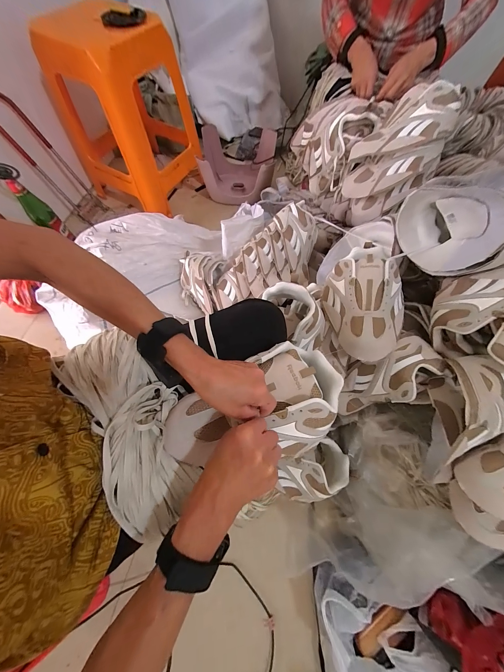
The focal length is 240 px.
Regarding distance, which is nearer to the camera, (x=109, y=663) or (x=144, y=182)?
(x=109, y=663)

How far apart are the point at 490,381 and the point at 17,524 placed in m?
0.614

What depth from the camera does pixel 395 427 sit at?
21.85 inches

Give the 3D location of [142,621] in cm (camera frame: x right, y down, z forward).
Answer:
(-9.4, 24.7, 20.5)

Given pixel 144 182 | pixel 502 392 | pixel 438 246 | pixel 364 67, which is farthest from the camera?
pixel 144 182

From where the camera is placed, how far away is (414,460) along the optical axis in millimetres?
526

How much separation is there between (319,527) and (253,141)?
143.6 cm

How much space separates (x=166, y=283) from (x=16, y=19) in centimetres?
61.8

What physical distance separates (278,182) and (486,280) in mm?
743

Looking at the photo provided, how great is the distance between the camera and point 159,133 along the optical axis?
0.946m

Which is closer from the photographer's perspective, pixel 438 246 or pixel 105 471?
pixel 105 471

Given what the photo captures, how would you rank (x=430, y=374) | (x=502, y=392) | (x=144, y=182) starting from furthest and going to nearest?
1. (x=144, y=182)
2. (x=430, y=374)
3. (x=502, y=392)

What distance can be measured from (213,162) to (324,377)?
1.115 metres

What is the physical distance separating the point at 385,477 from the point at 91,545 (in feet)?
1.854

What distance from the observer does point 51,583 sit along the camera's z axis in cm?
21.5

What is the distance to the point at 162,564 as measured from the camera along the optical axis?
0.220 m

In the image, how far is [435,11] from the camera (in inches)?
27.79

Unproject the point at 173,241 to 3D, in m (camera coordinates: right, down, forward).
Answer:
(-0.247, -0.297, 0.744)

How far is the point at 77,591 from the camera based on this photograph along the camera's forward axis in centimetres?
25.8

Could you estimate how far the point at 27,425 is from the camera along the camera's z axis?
226 mm

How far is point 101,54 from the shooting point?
0.580m

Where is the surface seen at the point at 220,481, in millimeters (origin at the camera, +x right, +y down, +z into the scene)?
(-32, 146, 238)

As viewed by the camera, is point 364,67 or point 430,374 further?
point 364,67
